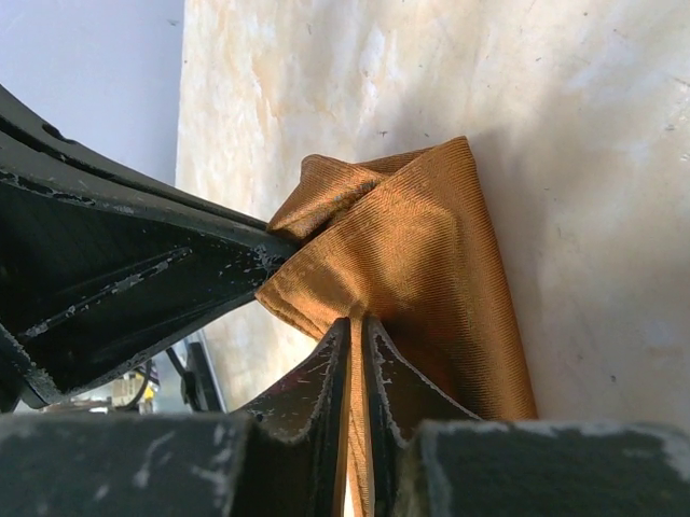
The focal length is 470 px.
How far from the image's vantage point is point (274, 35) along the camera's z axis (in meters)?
0.234

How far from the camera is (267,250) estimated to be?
5.77 inches

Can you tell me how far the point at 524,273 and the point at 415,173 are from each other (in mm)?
36

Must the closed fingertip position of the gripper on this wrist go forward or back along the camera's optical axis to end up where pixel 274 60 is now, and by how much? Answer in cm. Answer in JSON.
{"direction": "forward", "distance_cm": 8.8}

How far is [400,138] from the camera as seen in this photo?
151 mm

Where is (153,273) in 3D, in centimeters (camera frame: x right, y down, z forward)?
(-5.5, 0.4, 13.6)

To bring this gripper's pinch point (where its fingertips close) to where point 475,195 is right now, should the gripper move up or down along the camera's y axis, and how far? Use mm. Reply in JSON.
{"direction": "up", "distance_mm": 38}

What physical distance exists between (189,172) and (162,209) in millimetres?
328

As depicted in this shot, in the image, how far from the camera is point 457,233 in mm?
117

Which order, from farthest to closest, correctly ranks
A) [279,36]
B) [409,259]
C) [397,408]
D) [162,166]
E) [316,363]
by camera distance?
[162,166] → [279,36] → [409,259] → [316,363] → [397,408]

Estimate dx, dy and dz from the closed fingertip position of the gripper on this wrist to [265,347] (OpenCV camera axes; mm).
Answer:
(-52, 34, 142)

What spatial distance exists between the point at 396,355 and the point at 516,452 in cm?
7.6

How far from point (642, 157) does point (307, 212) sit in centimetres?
9.1

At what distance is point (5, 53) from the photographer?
0.421m

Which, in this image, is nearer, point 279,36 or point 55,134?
point 55,134

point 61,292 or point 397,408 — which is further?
point 61,292

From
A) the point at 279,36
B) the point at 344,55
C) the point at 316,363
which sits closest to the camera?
the point at 316,363

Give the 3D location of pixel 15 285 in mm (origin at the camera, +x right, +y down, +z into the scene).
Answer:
(-86, 7, 126)

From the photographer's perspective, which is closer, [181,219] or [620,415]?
[620,415]

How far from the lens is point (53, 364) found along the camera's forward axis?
0.130 metres

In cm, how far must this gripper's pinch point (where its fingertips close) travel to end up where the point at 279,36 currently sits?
15.7

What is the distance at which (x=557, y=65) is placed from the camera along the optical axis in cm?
9.8

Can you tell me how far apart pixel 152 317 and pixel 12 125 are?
0.206ft

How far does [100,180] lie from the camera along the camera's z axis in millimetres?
128

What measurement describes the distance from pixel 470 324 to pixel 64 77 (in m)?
0.484

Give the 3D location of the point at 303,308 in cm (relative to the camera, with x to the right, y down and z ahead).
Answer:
(-1.3, 1.6, 14.9)

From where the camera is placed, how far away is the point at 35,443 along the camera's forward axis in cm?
3.3
